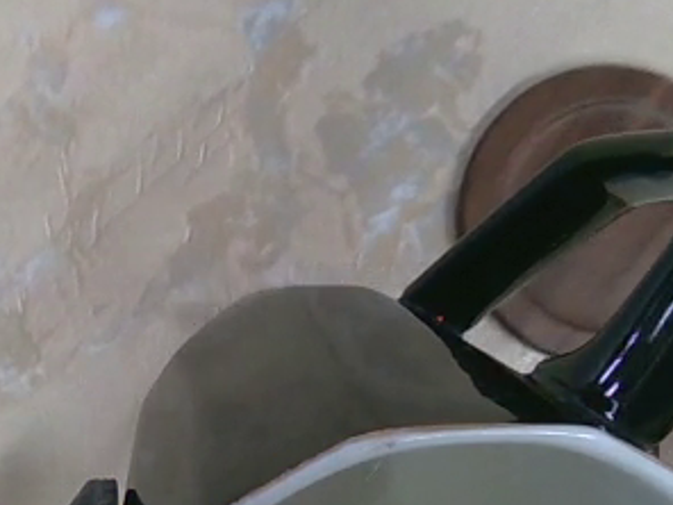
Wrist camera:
<question>What's the range from the camera to the spot at pixel (230, 487)? Roughly is fine.</question>
<answer>About 10 cm</answer>
<question>Which is the more faraway one, the spot at pixel (339, 440) or the spot at pixel (28, 178)?</question>
<answer>The spot at pixel (28, 178)</answer>
<question>Find out if the spot at pixel (392, 35) is farther than 40 cm from the camera
(Y/N)</question>
<answer>N</answer>
<question>how far is the spot at pixel (339, 440) from the spot at pixel (392, 35) in real life
Roughly is fine.</question>
<answer>About 20 cm</answer>
<question>What is the direct line distance between the spot at pixel (230, 487) and the spot at pixel (44, 342)? Roughly is fine.</question>
<answer>About 18 cm</answer>
<question>What depth does the camera see the spot at pixel (35, 305) at? Roughly is fine.</question>
<answer>About 26 cm</answer>
<question>What is the distance between the camera and the spot at pixel (44, 342)? Roughly is fine.</question>
<answer>About 26 cm</answer>
<question>I need the actual distance from the spot at pixel (28, 178) to the spot at pixel (35, 305), not the on-screen one. Roughly is fine.</question>
<answer>About 4 cm</answer>
